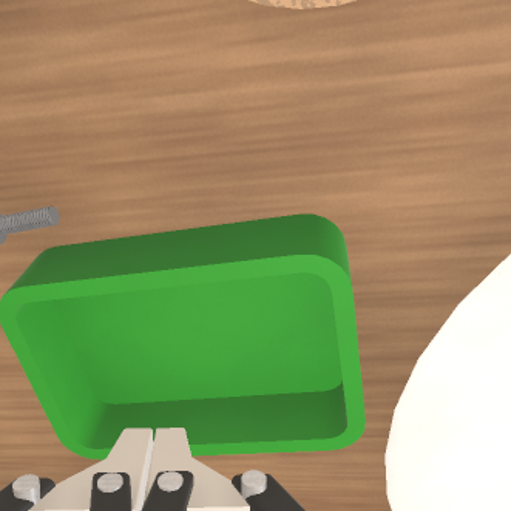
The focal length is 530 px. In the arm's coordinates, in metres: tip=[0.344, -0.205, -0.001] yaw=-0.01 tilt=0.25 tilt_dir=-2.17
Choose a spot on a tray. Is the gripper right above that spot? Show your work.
Tray: pixel (195, 337)
Going straight down, the gripper lands at: (202, 295)
Error right in the picture: about -0.003 m
Error up in the picture: about -0.017 m
Picture right, in the arm's axes = (cos(yaw), sin(yaw)) = (cos(-0.01), sin(-0.01)) = (1.000, -0.010)
Picture up, in the arm's axes = (-sin(yaw), cos(yaw)) = (0.010, 1.000)
Move = error right * picture right + error up * picture up = -0.003 * (1.000, -0.010) + (-0.017) * (0.010, 1.000) = (-0.003, -0.017) m
Goal = tip + move = (0.344, -0.205) + (-0.003, -0.017) = (0.341, -0.222) m
Length of the move = sqrt((-0.003)^2 + (-0.017)^2) = 0.017 m
Lined up (within 0.02 m)? 0.017 < 0.02, so yes
